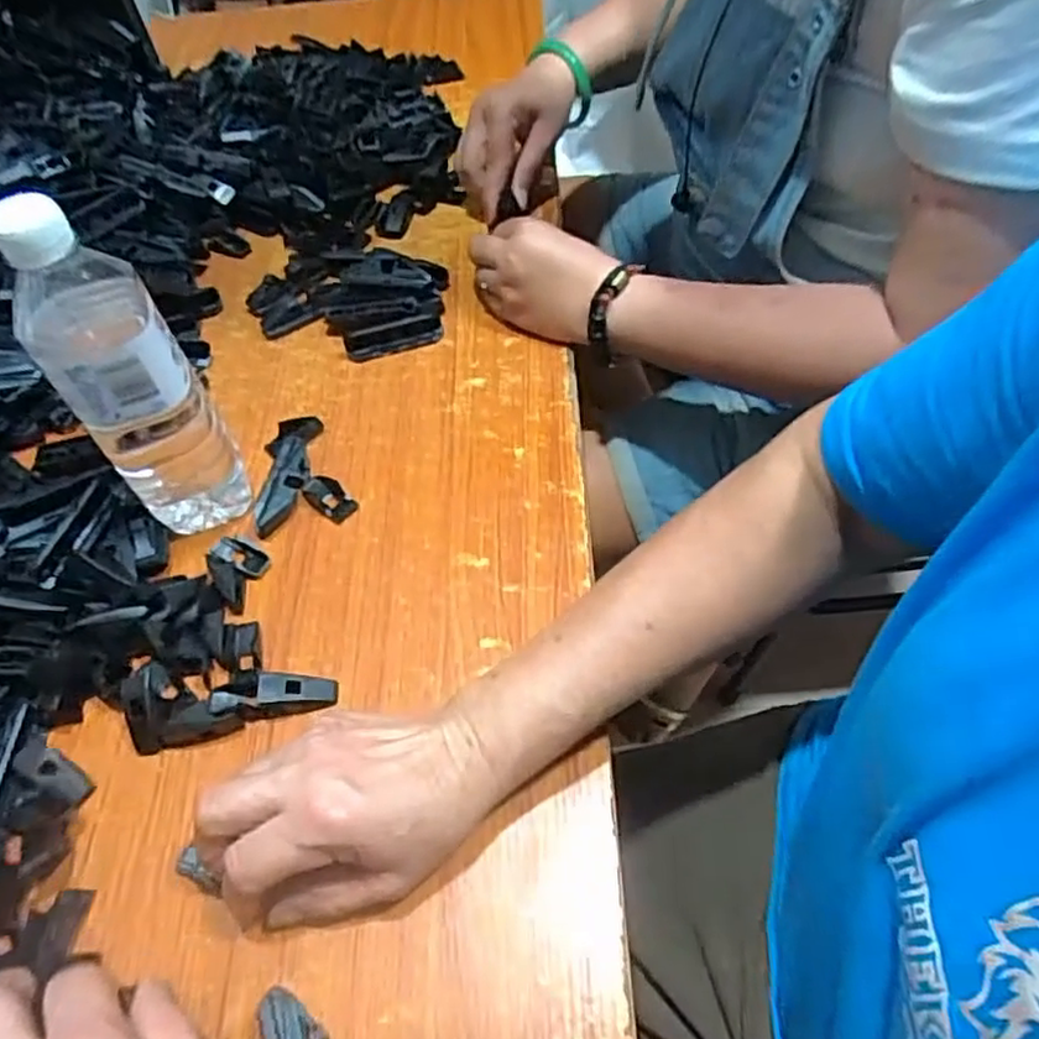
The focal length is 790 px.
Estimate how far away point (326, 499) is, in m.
0.514
